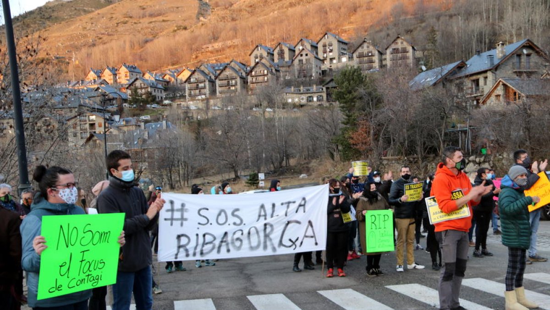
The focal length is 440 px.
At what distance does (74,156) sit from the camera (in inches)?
953

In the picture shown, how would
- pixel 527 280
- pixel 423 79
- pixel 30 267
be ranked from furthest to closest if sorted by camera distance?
pixel 423 79 > pixel 527 280 > pixel 30 267

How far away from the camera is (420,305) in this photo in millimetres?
7082

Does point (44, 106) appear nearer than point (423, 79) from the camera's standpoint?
Yes

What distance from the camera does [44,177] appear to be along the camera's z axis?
4141 mm

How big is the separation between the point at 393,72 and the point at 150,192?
138 feet

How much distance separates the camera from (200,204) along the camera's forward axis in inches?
356

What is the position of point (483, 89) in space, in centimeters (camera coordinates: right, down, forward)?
(2761, -861, 5803)

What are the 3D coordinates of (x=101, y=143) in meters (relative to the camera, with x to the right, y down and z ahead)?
(-27.28, -1.73, 68.81)

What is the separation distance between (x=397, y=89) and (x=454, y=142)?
745 centimetres

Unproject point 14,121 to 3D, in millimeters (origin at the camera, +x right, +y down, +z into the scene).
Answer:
(-5400, -704, 9109)

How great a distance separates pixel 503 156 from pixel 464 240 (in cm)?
3031

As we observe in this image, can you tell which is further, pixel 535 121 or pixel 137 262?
pixel 535 121

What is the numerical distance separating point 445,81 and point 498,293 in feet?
151

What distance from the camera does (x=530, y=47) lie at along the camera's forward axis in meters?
57.6

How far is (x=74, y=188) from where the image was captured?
4297mm

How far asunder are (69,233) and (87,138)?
69.0m

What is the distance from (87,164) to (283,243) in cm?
4540

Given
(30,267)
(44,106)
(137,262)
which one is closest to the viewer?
(30,267)

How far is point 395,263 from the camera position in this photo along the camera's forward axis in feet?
34.7

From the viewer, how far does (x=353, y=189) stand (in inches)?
504

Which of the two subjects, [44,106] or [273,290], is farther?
[44,106]

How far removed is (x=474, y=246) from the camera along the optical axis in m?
12.3
